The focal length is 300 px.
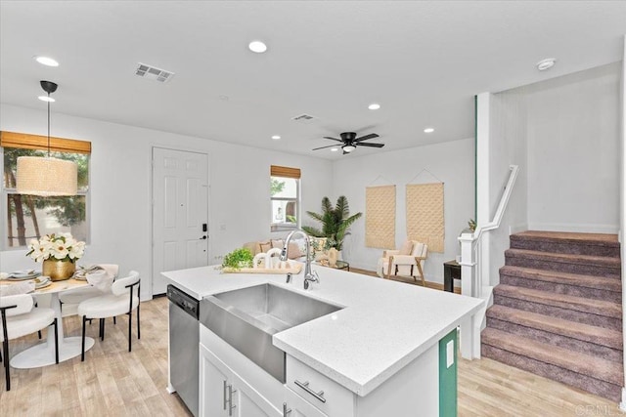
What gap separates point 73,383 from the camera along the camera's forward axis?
8.05 ft

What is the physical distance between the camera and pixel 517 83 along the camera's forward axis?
2.92 m

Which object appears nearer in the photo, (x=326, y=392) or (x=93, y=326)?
(x=326, y=392)

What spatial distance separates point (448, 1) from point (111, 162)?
4494mm

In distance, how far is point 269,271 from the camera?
2277 millimetres

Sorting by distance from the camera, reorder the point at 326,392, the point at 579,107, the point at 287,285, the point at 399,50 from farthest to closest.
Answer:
1. the point at 579,107
2. the point at 399,50
3. the point at 287,285
4. the point at 326,392

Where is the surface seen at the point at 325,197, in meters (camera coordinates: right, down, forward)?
(0.30, -0.26, 7.34)

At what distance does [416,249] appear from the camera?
5348 mm

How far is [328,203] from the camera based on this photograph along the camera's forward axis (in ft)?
23.9

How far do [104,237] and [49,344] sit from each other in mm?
1611

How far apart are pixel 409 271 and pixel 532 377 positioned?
2.74 meters

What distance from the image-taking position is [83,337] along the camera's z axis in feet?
9.11

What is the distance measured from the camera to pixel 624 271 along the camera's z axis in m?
2.27

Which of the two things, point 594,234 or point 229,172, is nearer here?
point 594,234

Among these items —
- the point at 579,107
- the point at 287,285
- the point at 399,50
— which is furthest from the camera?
the point at 579,107

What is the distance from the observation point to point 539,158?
4.60 metres

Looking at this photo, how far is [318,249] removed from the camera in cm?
598

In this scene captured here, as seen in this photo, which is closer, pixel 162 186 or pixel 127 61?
pixel 127 61

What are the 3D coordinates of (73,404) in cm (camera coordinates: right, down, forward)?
(-173, 142, 220)

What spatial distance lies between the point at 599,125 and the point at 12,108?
7.50 metres

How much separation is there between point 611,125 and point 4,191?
25.3 ft

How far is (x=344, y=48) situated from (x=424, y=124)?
2540 mm

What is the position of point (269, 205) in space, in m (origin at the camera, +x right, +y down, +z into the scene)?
(-0.90, -0.06, 6.25)
